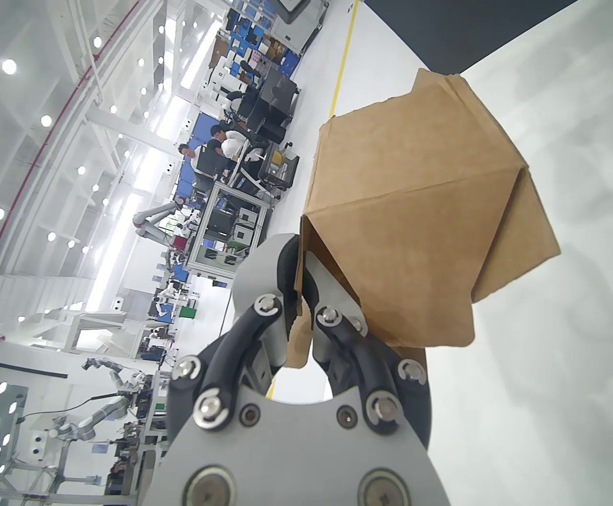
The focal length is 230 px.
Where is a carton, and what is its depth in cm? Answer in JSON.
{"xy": [413, 191], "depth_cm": 8.6}
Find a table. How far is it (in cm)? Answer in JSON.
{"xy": [527, 384], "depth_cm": 25.1}
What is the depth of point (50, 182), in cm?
451.8
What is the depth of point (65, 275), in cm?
560.0
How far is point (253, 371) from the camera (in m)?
0.076
